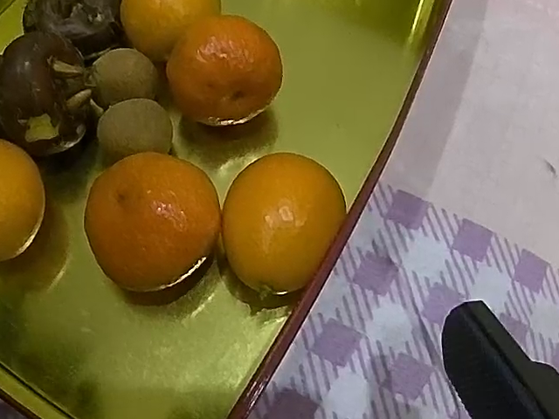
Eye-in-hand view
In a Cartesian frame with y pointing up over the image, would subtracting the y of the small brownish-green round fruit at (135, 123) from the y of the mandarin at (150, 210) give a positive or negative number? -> negative
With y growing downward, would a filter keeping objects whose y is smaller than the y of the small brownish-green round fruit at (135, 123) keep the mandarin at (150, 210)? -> no
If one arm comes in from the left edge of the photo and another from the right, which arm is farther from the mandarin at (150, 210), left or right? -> right
